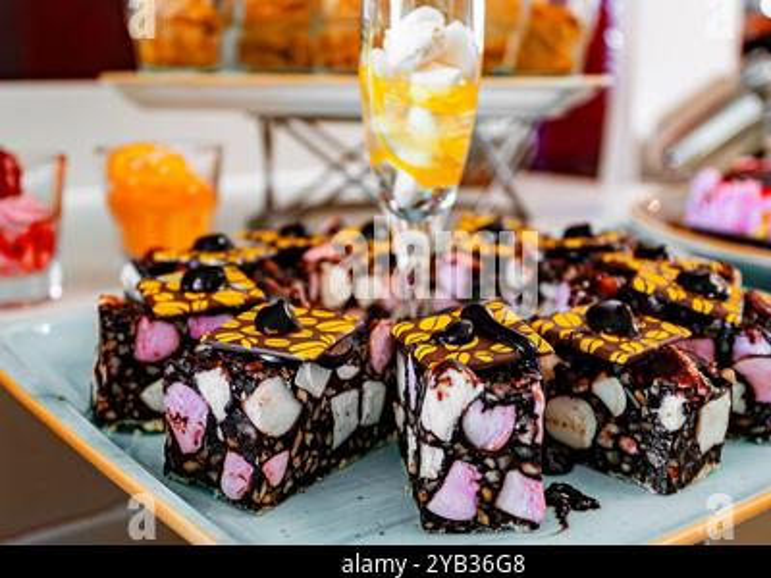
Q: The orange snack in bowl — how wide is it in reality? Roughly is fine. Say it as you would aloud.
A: six centimetres
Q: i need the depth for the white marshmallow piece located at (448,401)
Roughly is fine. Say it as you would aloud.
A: forty-seven centimetres
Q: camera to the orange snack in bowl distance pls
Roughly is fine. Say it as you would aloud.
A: seventy-one centimetres
